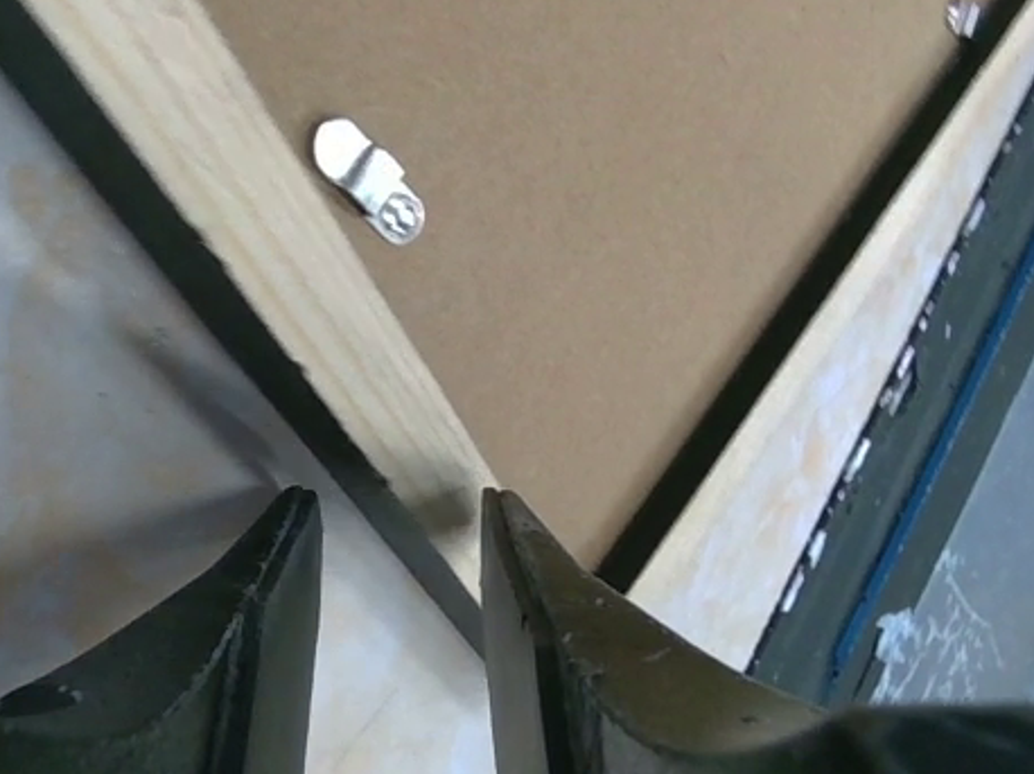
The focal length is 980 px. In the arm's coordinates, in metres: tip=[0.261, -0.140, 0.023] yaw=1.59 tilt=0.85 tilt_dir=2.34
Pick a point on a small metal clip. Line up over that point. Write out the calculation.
Small metal clip: pixel (360, 165)
Where the gripper would land: (377, 505)
Offset right in the image: about -0.003 m
Offset up in the image: about 0.053 m
Image right, in the arm's axes = (cos(yaw), sin(yaw)) = (cos(1.59), sin(1.59)) = (-0.019, 1.000)
Image up, in the arm's axes = (-sin(yaw), cos(yaw)) = (-1.000, -0.019)
Move = offset right * image right + offset up * image up = -0.003 * (-0.019, 1.000) + 0.053 * (-1.000, -0.019) = (-0.053, -0.004) m
Goal = tip + move = (0.261, -0.140) + (-0.053, -0.004) = (0.208, -0.144) m
Distance to move = sqrt((-0.053)^2 + (-0.004)^2) = 0.053 m
Lined up to begin with (within 0.02 m)? 0.053 >= 0.02, so no
